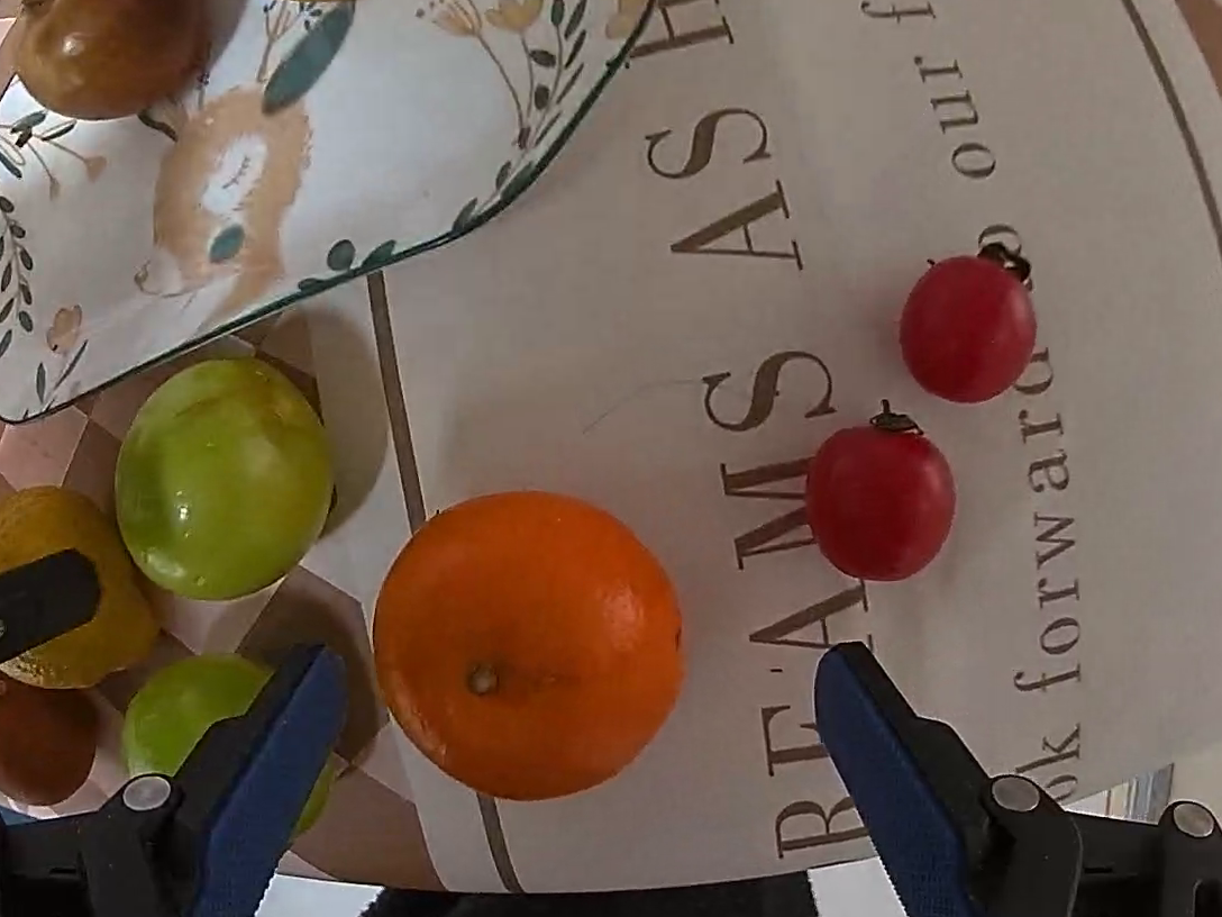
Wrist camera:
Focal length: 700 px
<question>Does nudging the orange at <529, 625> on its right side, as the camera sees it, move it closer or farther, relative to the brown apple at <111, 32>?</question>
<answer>closer</answer>
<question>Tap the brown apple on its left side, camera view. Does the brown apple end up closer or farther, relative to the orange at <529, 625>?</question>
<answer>closer</answer>
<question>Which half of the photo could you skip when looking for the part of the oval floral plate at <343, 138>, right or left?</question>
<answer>right</answer>
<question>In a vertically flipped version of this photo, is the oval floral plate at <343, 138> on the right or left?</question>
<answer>left</answer>
